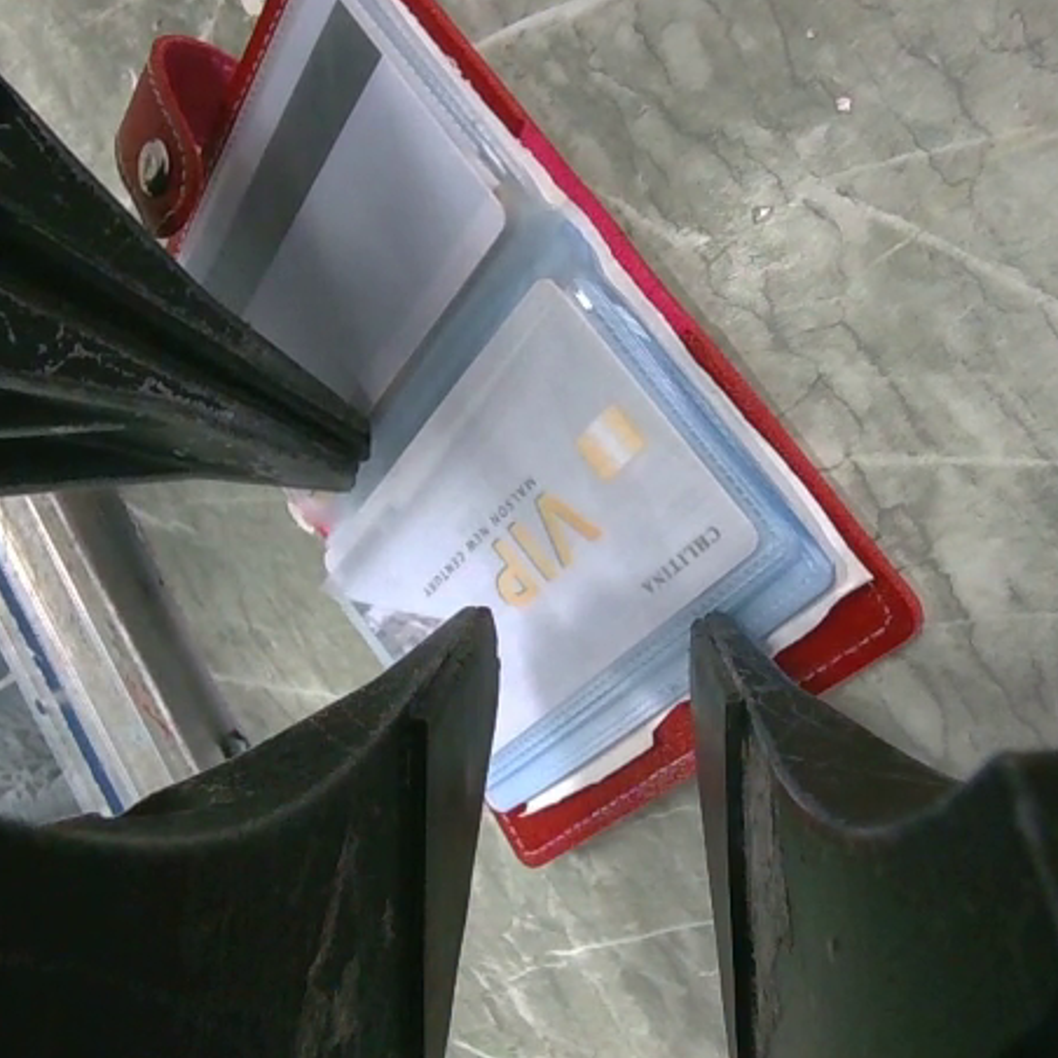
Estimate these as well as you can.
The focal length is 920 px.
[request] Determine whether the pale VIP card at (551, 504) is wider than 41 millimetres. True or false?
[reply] True
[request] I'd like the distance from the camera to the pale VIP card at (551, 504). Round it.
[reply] Approx. 16 centimetres
